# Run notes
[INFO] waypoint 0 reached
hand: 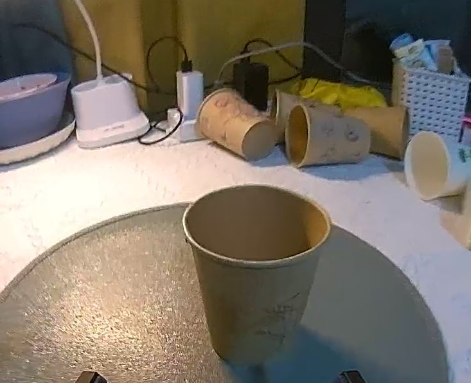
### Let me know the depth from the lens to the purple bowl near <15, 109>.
roughly 17.4 in

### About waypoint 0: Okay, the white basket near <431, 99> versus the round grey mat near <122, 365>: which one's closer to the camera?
the round grey mat

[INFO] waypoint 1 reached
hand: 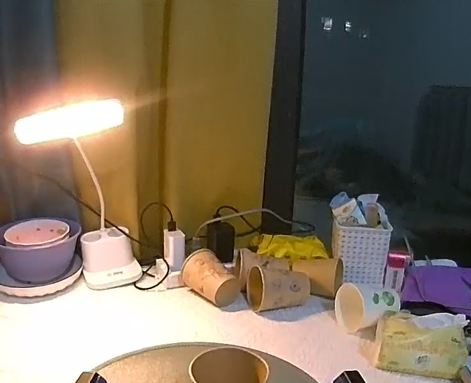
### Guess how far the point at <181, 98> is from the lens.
roughly 25.6 in

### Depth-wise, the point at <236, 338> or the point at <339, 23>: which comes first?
the point at <236, 338>

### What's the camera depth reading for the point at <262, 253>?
roughly 27.2 in

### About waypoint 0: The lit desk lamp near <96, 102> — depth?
roughly 20.6 in

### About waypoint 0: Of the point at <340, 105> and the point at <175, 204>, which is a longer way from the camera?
the point at <340, 105>

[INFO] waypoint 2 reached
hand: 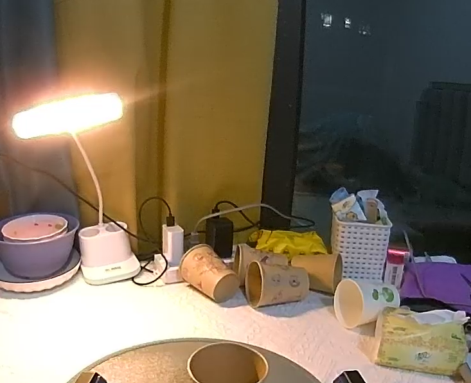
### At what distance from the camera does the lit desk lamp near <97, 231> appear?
roughly 26.5 in

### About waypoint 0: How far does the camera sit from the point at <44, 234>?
roughly 12.9 in

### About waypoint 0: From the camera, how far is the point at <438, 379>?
roughly 7.6 in

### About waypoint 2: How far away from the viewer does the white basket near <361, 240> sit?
roughly 25.6 in

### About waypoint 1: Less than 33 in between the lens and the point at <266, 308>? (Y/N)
Y

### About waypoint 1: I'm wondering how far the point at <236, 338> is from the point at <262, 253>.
roughly 8.1 in

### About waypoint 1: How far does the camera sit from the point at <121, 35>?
roughly 23.0 in

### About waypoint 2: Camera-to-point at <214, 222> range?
roughly 27.0 in

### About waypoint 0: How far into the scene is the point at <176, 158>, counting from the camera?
roughly 18.4 in

